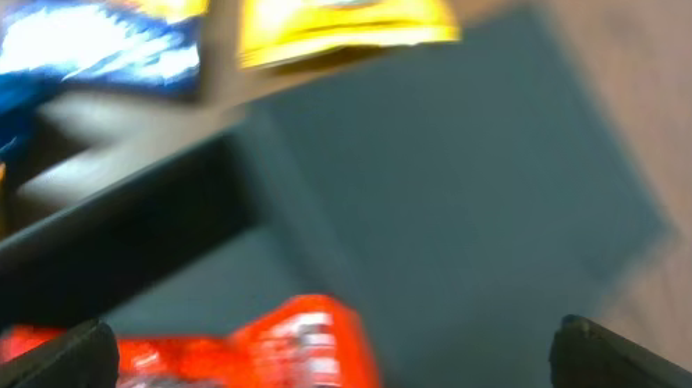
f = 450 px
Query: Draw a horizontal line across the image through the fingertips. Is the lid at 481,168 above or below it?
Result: Above
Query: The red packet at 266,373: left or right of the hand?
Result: Left
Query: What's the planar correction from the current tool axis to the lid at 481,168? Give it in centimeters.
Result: Right: 9.3 centimetres; down: 3.6 centimetres
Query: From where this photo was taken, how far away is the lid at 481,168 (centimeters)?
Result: 28.2 centimetres
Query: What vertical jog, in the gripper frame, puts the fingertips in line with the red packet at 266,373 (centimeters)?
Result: Down: 8.0 centimetres
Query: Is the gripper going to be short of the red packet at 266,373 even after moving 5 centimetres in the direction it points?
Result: Yes
